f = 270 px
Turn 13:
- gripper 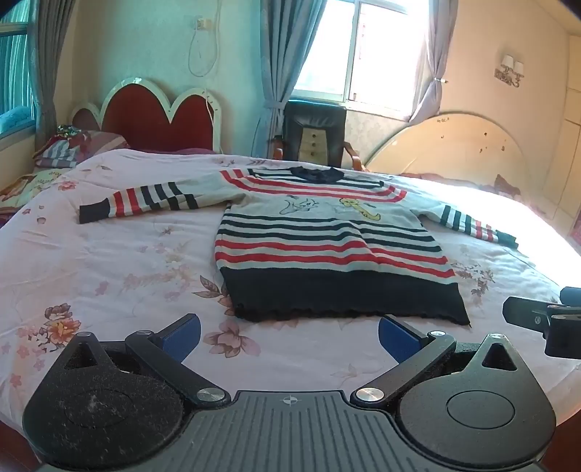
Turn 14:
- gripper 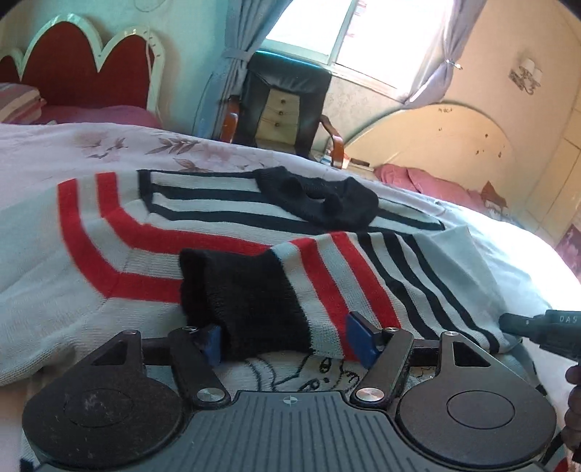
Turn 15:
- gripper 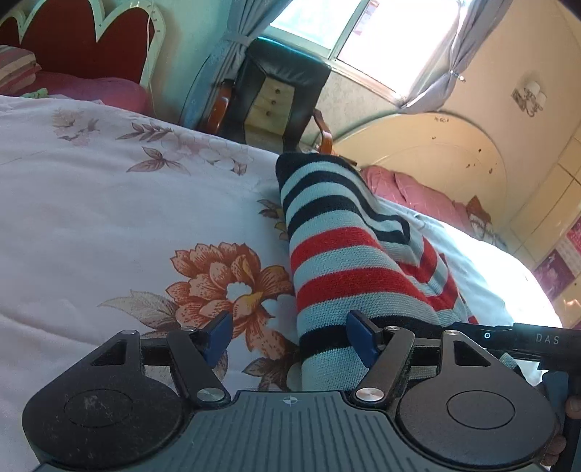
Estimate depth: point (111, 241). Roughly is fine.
163mm
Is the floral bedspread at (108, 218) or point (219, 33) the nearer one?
the floral bedspread at (108, 218)
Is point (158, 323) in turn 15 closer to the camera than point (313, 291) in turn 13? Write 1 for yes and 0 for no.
1
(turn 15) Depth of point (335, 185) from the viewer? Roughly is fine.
231mm
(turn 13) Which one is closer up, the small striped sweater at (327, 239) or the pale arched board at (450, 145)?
the small striped sweater
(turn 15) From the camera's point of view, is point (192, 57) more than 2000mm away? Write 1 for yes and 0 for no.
0
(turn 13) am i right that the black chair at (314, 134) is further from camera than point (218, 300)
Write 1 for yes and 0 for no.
1
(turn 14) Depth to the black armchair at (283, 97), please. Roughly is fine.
1248mm
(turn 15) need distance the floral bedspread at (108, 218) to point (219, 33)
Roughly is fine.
1408mm
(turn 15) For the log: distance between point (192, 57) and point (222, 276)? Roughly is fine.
1450mm
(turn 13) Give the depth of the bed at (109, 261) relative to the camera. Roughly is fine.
369mm
